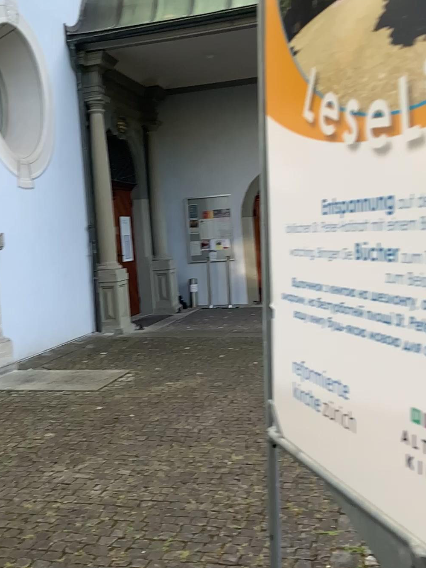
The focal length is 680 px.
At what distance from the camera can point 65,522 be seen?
11.2 feet

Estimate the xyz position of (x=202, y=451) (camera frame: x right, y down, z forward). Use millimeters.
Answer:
(-65, 1080, 4466)

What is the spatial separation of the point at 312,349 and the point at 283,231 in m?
0.19

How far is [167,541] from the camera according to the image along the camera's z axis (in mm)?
3127

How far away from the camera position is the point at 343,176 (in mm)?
893

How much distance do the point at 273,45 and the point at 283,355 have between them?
1.62ft

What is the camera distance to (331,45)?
89 centimetres

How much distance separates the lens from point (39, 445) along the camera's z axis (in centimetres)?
483

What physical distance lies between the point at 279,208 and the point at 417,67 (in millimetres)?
351

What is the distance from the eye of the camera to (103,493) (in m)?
3.79

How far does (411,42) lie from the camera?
73cm

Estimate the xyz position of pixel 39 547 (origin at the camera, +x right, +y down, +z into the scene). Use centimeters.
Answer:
(-78, 119, 313)

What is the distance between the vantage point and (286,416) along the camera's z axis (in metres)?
1.09

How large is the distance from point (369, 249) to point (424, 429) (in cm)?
22

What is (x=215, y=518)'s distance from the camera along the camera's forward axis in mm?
3351

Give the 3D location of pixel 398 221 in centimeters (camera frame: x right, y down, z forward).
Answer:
(21, -7, 79)
